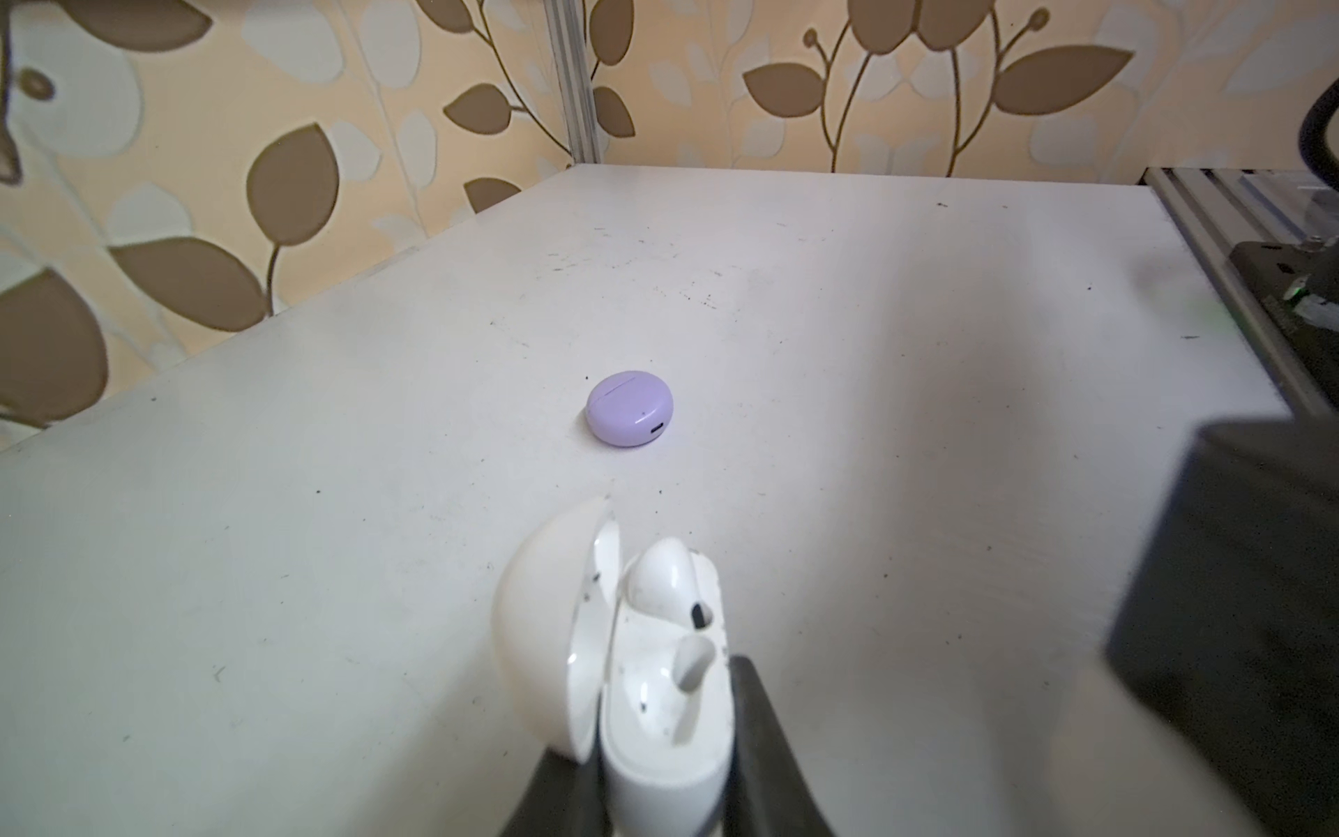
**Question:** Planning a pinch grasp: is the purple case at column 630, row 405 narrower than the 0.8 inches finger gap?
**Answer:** no

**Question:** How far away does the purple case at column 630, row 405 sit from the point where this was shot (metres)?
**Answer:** It's about 0.256 metres away.

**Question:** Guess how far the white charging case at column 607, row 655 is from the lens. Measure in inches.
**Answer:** About 2.9 inches from the camera.

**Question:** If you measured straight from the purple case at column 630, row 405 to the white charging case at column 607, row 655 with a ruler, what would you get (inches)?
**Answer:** About 7.4 inches, straight-line.

